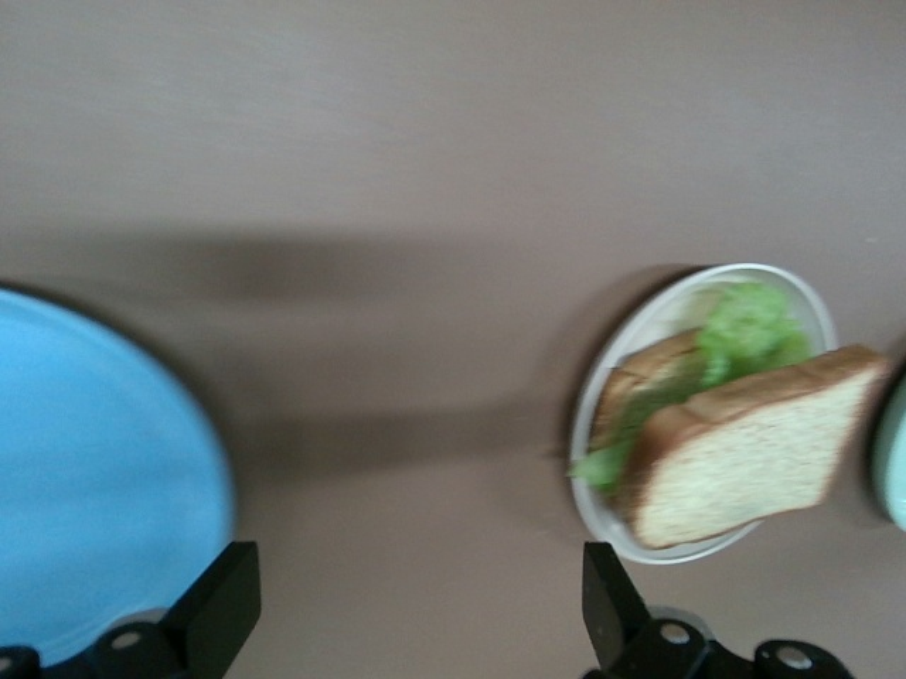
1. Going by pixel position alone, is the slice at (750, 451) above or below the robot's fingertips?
Above
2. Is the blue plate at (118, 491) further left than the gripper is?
Yes
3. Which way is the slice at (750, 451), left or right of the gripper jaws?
Right
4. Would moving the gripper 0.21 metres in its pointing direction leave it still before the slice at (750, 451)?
No
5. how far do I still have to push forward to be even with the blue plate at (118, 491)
Approx. 7.7 centimetres
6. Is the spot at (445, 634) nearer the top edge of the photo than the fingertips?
No
